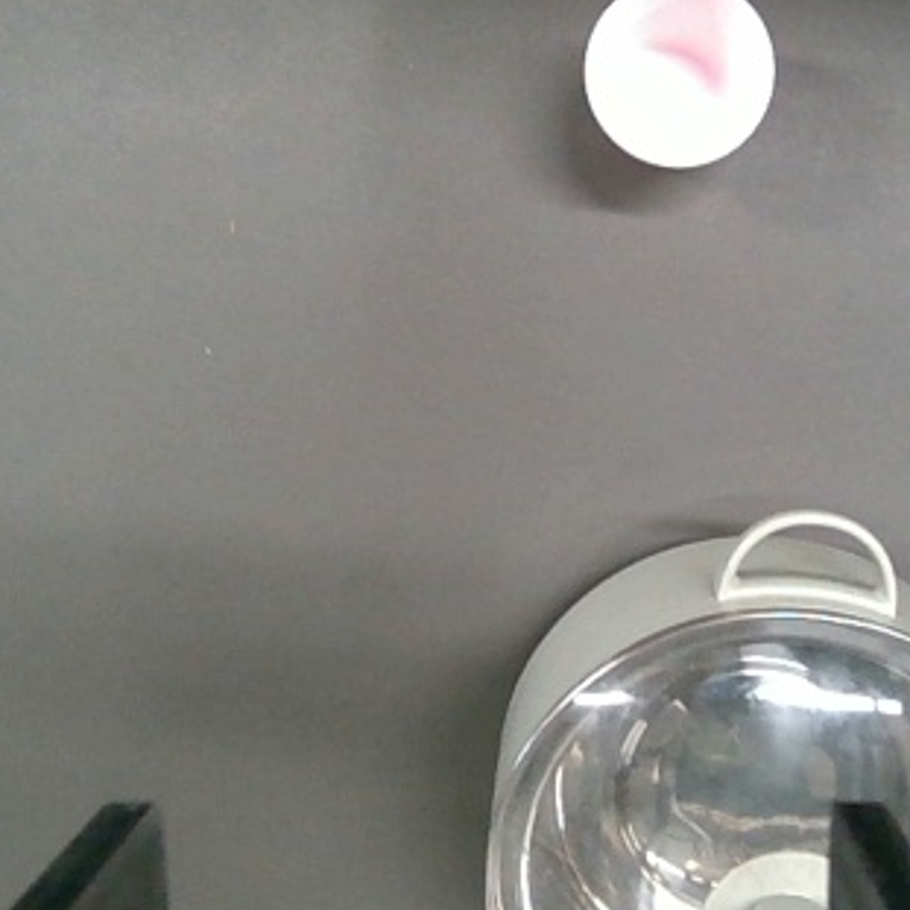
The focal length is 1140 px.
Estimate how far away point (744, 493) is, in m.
0.57
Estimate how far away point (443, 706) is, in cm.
58.8
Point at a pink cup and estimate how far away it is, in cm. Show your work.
Location: (677, 71)
Edges: (583, 73), (773, 73)
Size in the image = 773 − 583 = 190 px
Actual size ≈ 7.9 cm
Depth = focal length × actual size / size in the image = 1140 × 7.9 / 190 = 47.4 cm
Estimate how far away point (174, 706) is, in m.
0.59
